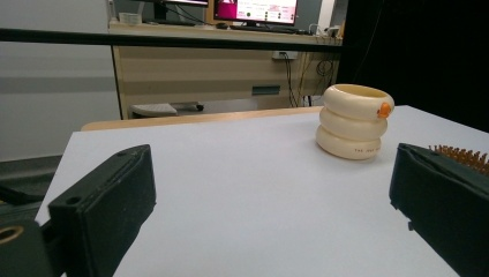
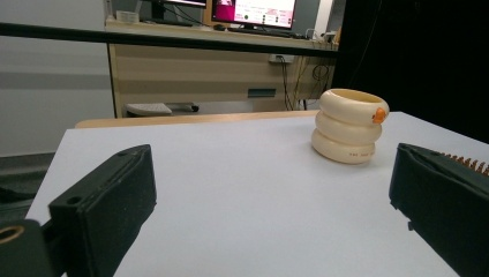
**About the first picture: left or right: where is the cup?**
Right.

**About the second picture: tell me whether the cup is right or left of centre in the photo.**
Right.

